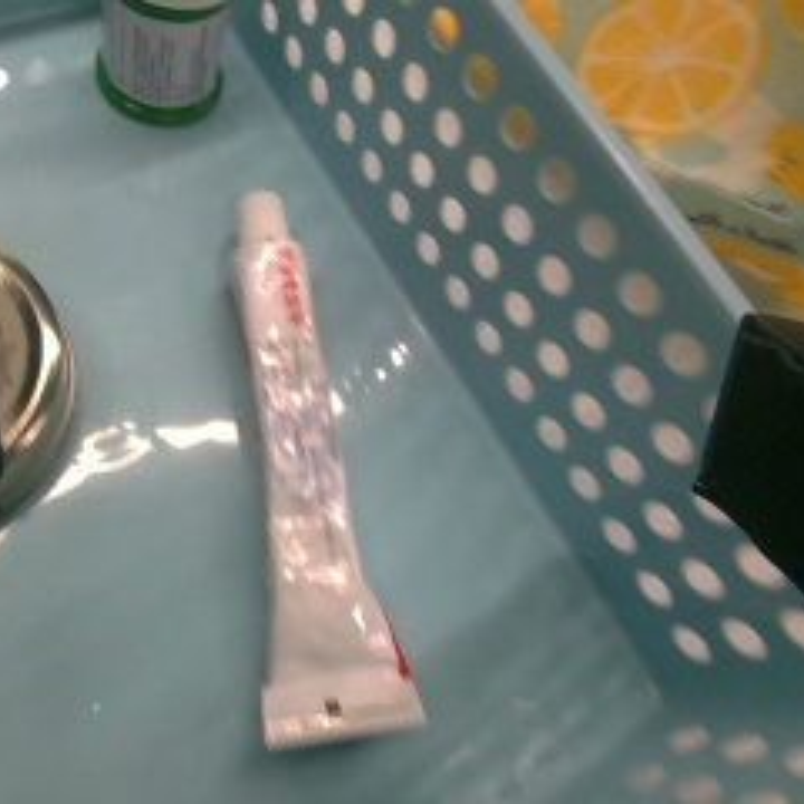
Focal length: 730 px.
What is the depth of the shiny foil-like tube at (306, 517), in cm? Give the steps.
True span: about 13.8 cm
Edges: (250, 192), (346, 740)
Span in pixels = sqrt((346 - 250)^2 + (740 - 192)^2) = 556 px
Distance from the camera = focal length * true span / span in pixels = 730 * 13.8 / 556 = 18.1 cm
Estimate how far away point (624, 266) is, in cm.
14.8
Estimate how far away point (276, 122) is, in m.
0.231
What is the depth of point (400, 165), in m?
0.196
